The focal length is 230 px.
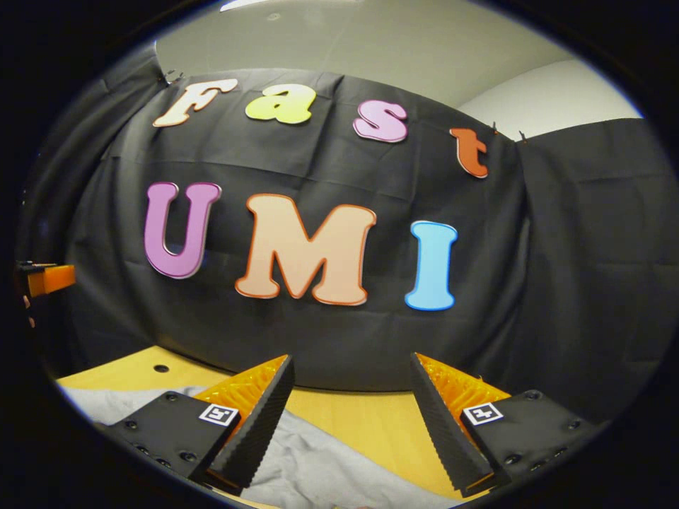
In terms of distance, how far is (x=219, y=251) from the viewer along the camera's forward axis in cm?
59.9

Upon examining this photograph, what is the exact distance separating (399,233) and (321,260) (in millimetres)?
263

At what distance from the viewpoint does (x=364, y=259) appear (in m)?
0.669

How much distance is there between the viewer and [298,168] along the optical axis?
66.2 cm

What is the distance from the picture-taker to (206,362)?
592 mm

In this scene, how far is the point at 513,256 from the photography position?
2.366 feet

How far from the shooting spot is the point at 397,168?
0.710m

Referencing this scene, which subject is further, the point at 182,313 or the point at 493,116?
the point at 493,116

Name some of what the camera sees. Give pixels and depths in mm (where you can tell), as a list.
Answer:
- tabletop (160,368)
- yellow table (368,424): 431 mm

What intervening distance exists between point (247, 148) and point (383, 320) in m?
0.744

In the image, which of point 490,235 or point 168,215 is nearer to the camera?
point 168,215

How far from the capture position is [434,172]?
2.378 feet

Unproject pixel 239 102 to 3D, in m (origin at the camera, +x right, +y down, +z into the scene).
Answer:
(-0.356, -0.592, 0.557)

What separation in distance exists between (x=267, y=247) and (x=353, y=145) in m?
0.478

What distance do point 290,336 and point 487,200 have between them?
36.16 inches

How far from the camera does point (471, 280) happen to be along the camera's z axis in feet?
2.256

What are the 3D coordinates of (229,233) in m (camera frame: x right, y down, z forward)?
(-0.321, -0.070, 0.606)

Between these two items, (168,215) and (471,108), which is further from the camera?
(471,108)
